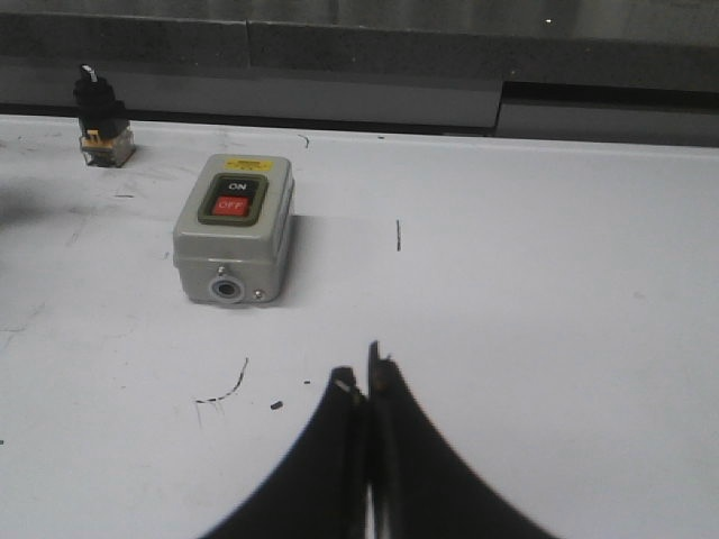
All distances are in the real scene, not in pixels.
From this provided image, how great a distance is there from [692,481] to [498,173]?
0.908 feet

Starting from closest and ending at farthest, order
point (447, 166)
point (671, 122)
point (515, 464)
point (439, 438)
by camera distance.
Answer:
1. point (439, 438)
2. point (515, 464)
3. point (447, 166)
4. point (671, 122)

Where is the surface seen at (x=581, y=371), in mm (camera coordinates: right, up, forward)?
(121, -62, 300)

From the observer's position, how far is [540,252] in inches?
15.10

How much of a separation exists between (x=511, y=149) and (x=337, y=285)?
0.797ft

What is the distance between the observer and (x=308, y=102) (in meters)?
0.510

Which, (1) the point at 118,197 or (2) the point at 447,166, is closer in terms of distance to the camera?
(1) the point at 118,197

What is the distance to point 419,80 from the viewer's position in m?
0.490

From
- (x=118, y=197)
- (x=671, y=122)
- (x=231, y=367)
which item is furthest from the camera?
(x=671, y=122)

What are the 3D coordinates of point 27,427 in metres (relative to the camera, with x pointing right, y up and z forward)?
(-0.153, -0.080, 0.260)

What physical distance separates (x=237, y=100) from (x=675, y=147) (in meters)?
0.407

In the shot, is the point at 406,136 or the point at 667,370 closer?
the point at 667,370

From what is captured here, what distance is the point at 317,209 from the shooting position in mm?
415

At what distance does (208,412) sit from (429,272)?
165mm

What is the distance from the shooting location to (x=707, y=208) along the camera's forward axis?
43.6 cm

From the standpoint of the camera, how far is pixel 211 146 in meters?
0.483

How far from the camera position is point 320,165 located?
0.465 metres

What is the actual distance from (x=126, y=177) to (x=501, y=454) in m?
0.343

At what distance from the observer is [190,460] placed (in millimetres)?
250

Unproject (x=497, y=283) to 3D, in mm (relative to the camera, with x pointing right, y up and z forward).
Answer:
(91, -17, 356)

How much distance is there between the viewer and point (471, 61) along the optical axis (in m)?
0.464

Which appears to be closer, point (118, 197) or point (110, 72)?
point (118, 197)

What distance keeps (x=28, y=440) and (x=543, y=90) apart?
462 mm
